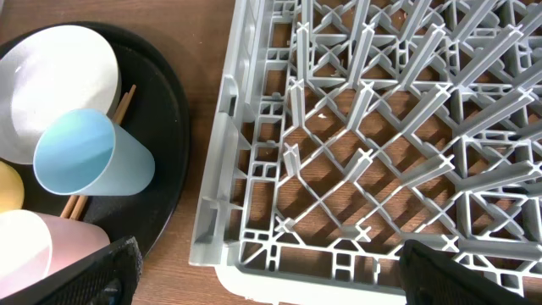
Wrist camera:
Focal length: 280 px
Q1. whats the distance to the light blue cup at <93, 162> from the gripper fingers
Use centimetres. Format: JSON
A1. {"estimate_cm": 26.0}

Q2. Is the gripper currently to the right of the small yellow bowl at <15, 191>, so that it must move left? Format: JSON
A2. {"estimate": true}

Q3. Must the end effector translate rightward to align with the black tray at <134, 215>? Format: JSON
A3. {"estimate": false}

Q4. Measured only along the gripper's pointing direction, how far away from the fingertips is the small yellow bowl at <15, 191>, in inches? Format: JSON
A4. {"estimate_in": 7.5}

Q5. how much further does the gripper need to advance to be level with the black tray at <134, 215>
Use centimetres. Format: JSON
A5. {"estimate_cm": 16.9}

